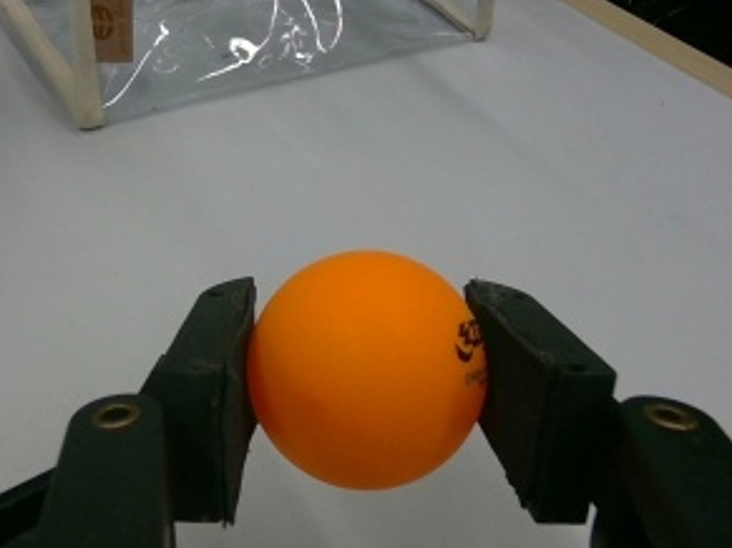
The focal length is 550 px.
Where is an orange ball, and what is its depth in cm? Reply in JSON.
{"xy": [366, 363], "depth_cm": 6.8}
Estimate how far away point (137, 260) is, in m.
0.197
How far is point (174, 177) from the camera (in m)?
0.228
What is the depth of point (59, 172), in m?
0.222
